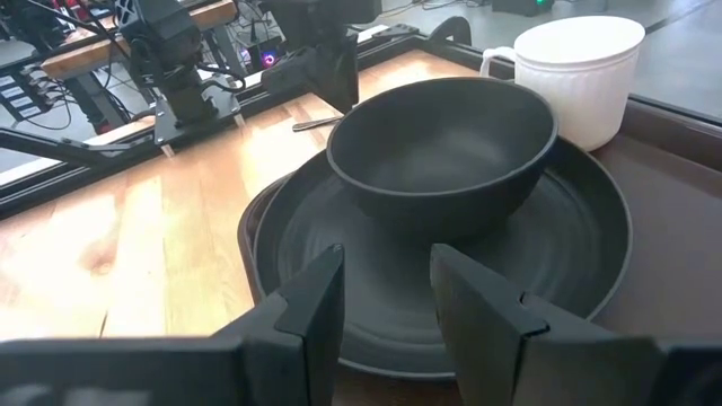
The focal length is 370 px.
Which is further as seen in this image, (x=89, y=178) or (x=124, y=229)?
(x=89, y=178)

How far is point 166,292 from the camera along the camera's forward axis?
0.31m

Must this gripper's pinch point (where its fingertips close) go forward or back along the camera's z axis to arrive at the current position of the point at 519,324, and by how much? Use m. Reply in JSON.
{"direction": "back", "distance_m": 0.047}

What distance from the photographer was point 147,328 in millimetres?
281

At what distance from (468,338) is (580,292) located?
0.16 metres

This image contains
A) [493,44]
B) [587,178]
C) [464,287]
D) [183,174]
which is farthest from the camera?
[493,44]

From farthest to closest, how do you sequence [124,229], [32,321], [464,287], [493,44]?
1. [493,44]
2. [124,229]
3. [32,321]
4. [464,287]

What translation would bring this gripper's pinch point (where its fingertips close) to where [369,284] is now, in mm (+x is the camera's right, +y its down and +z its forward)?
(-4, 38, 146)

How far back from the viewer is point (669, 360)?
3.5 cm

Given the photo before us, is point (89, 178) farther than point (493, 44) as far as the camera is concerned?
No

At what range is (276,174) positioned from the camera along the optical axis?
410 mm

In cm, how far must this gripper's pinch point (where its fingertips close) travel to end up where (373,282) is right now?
15.1

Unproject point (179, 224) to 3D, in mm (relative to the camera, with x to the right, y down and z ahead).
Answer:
(-188, 23, 379)

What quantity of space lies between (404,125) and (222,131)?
1.092 ft

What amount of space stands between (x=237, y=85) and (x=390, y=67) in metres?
0.24

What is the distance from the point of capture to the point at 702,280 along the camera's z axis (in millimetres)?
212

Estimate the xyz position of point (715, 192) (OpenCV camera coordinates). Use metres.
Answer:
(0.251, -0.008, 0.255)

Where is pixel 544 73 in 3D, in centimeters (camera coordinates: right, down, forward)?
(13.6, -9.6, 26.9)

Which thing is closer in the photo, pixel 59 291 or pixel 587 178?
pixel 587 178

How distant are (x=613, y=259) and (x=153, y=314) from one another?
12.83 inches

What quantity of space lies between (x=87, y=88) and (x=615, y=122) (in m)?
1.81

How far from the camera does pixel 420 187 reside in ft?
0.95

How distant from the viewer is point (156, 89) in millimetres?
499

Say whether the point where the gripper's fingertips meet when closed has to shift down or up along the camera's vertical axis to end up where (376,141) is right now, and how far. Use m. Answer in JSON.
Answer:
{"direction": "up", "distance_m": 0.069}

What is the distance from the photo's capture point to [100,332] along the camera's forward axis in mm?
290

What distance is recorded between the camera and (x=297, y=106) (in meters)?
0.54

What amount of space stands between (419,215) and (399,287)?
0.206ft
